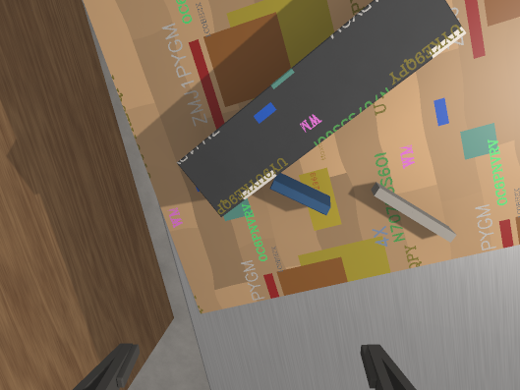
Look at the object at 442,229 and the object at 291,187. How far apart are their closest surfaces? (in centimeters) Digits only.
3.6
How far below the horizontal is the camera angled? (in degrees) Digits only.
74
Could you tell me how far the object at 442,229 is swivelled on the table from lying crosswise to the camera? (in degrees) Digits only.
30
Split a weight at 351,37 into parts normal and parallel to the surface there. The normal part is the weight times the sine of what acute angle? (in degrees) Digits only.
90
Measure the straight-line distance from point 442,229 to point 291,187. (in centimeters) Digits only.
13.1
